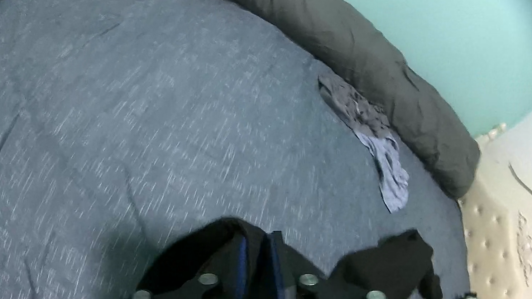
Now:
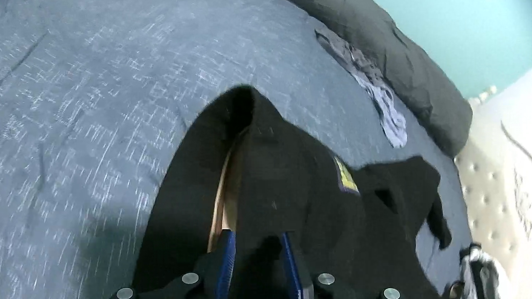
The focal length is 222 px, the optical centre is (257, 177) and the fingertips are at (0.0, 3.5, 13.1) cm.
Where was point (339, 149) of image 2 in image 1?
[319, 244]
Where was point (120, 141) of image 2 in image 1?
[90, 268]
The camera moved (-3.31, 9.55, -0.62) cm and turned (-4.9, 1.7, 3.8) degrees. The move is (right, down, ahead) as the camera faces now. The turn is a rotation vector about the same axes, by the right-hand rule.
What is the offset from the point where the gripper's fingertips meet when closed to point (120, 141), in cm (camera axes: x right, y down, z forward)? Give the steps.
Match in image 1: (90, 268)
Lens distortion: too large to triangulate
Depth ~ 13.7 cm
Right of the camera ~ -9.9 cm
Down from the camera ~ -2.6 cm
Offset = (right, down, depth) - fingertips = (-9.9, -2.6, 13.7) - (0.0, 3.5, 13.1) = (-9.9, -6.1, 0.6) cm
Between the fingers? no
